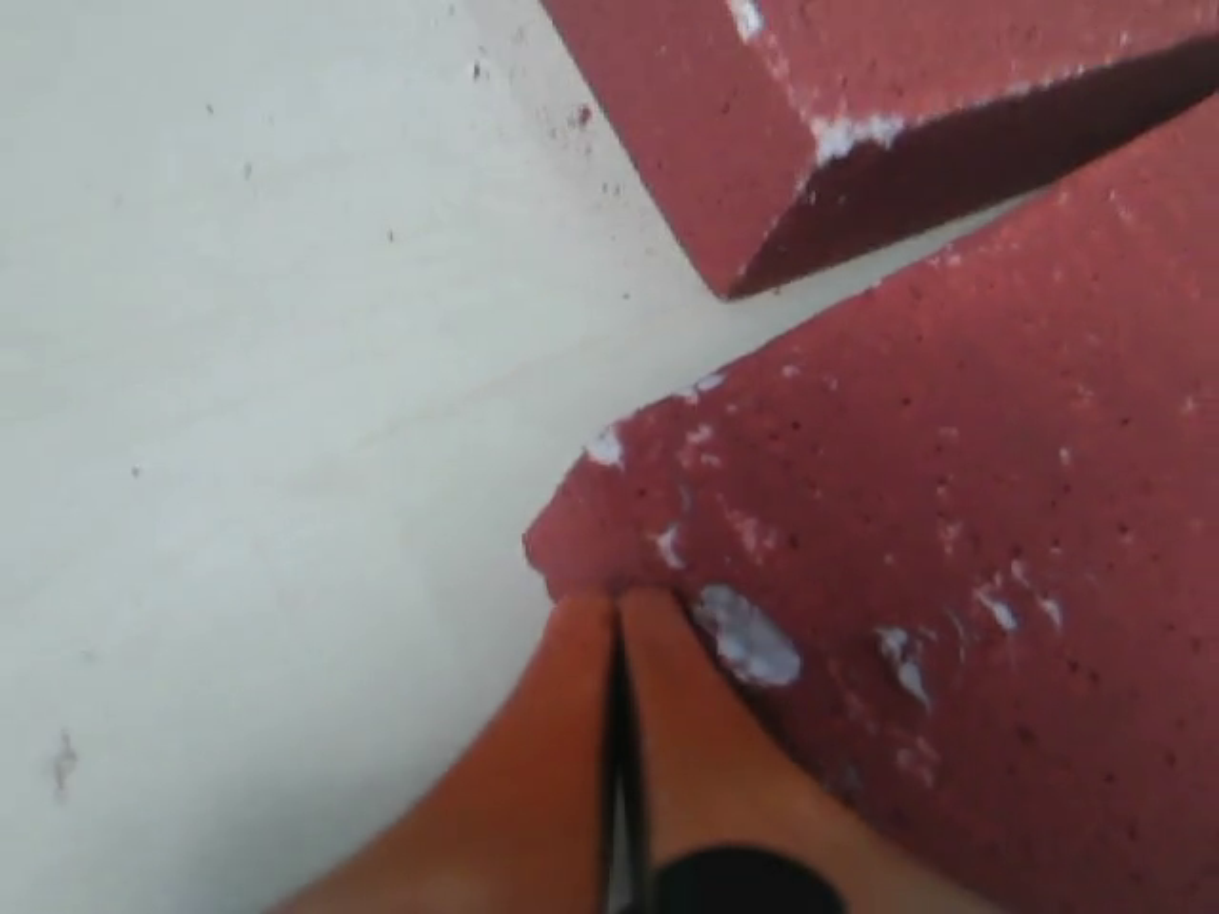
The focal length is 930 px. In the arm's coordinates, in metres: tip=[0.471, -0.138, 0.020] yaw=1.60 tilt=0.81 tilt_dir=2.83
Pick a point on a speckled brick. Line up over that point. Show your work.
Speckled brick: at (797, 134)
Spot straight below the gripper: (538, 696)
Gap right in the image ~ 0.032 m
Gap up in the image ~ 0.090 m
Image right, in the arm's axes = (cos(yaw), sin(yaw)) = (cos(1.60), sin(1.60)) = (-0.029, 1.000)
Image up, in the arm's axes = (-sin(yaw), cos(yaw)) = (-1.000, -0.029)
Move = gap right * image right + gap up * image up = 0.032 * (-0.029, 1.000) + 0.090 * (-1.000, -0.029) = (-0.091, 0.029) m
Goal = tip + move = (0.471, -0.138) + (-0.091, 0.029) = (0.380, -0.109) m
Length of the move = sqrt((-0.091)**2 + 0.029**2) = 0.096 m
Already lined up (within 0.02 m)? 0.096 >= 0.02, so no
